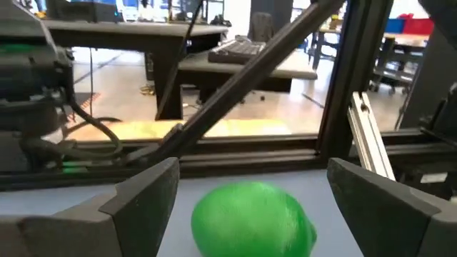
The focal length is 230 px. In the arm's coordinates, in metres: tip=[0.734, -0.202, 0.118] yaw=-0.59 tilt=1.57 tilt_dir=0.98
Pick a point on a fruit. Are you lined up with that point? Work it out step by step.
Fruit: pixel (254, 218)
Going straight down, the gripper lands at: (244, 252)
Error right in the picture ≈ 0.006 m
Error up in the picture ≈ 0.014 m
Picture right, in the arm's axes = (cos(yaw), sin(yaw)) = (cos(-0.59), sin(-0.59)) = (0.831, -0.556)
Picture up, in the arm's axes = (-sin(yaw), cos(yaw)) = (0.556, 0.831)
Move = error right × picture right + error up × picture up = 0.006 × (0.831, -0.556) + 0.014 × (0.556, 0.831) = (0.013, 0.008) m
Goal = tip + move = (0.734, -0.202) + (0.013, 0.008) = (0.747, -0.194) m
Length of the move = √(0.013² + 0.008²) = 0.015 m
Lined up (within 0.02 m)? 0.015 < 0.02, so yes
